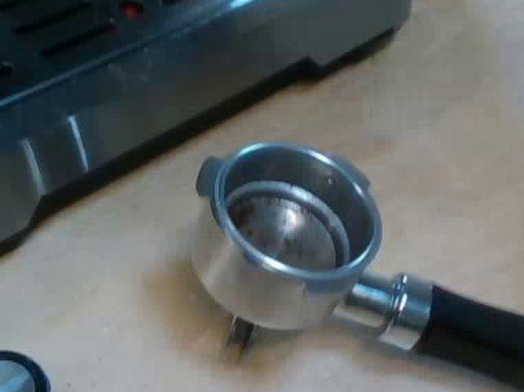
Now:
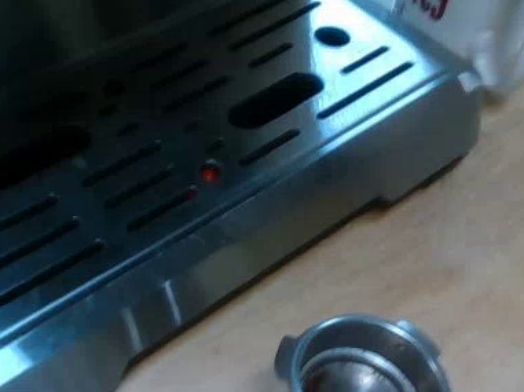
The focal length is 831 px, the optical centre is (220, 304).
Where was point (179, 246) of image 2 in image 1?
[97, 77]
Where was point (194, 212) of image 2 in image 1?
[114, 45]
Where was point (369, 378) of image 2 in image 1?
[295, 216]
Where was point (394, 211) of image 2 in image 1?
[324, 83]
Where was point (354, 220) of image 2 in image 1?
[282, 90]
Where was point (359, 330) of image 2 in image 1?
[287, 162]
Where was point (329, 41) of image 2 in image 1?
out of view
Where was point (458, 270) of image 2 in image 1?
[387, 141]
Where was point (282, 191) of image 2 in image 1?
[208, 33]
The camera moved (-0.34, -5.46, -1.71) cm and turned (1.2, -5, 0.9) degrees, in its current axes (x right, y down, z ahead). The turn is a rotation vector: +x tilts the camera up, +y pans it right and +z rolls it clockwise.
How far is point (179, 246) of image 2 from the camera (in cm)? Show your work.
Same point in image 1: (97, 77)
Lens distortion: small
Without the rotation = (97, 77) rotated by (-1.2, 5, -0.9) degrees = (167, 99)
Disparity in y = 99 - 246 = -147 px
Pixels from centre = 99 - 304 = -205 px
Depth = (focal length * move down - pixels from centre * move ahead) / disparity = (831 * (-5.46) - (-205) * (-1.71)) / (-147) = (-4537.26 - 350.55) / (-147) = -4887.81 / (-147) = 33.3 cm
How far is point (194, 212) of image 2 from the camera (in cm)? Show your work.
Same point in image 1: (114, 45)
Lens distortion: small
Without the rotation = (114, 45) rotated by (-1.2, 5, -0.9) degrees = (184, 67)
Disparity in y = 67 - 212 = -145 px
Pixels from centre = 67 - 304 = -237 px
Depth = (focal length * move down - pixels from centre * move ahead) / disparity = (831 * (-5.46) - (-237) * (-1.71)) / (-145) = (-4537.26 - 405.27) / (-145) = -4942.53 / (-145) = 34.1 cm
